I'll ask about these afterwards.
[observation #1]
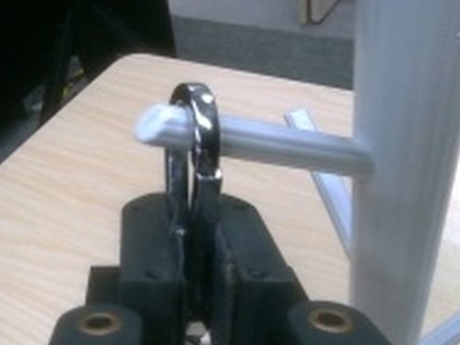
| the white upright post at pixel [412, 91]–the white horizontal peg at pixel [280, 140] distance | 0.03m |
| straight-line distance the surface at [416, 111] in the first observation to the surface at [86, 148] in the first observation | 0.37m |
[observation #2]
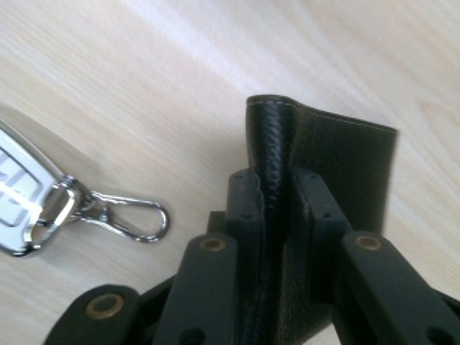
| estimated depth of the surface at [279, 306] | 0.10m |
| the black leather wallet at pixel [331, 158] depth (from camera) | 0.15m |
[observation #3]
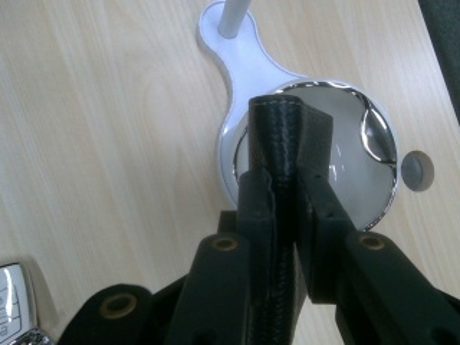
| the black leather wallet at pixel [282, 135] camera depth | 0.10m |
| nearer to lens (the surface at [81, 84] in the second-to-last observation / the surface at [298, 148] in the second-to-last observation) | the surface at [298, 148] in the second-to-last observation |
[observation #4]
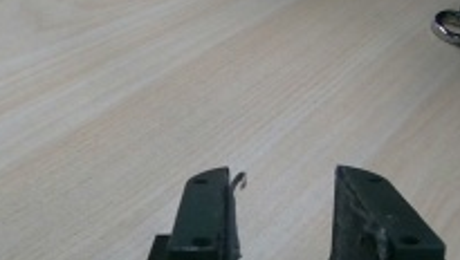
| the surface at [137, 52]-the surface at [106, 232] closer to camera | the surface at [106, 232] |
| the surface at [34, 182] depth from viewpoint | 0.15m |
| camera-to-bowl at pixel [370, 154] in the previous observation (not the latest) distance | 0.21m |
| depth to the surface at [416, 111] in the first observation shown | 0.10m |
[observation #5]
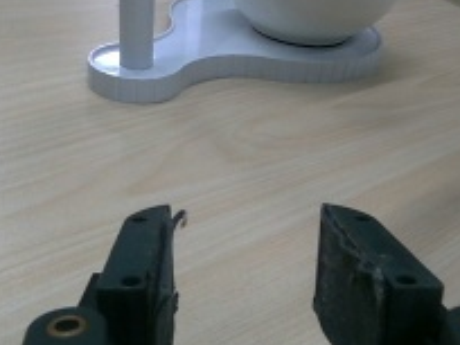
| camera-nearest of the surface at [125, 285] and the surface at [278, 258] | the surface at [125, 285] |
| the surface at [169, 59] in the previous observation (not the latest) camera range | 0.20m |
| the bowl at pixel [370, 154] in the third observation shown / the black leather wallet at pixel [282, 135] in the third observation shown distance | 0.14m |
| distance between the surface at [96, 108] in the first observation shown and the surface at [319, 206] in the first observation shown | 0.23m |
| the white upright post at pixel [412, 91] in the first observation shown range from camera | 0.10m |
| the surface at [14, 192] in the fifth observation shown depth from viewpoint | 0.21m |
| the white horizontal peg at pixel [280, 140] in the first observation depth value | 0.09m |
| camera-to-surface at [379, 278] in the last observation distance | 0.07m |
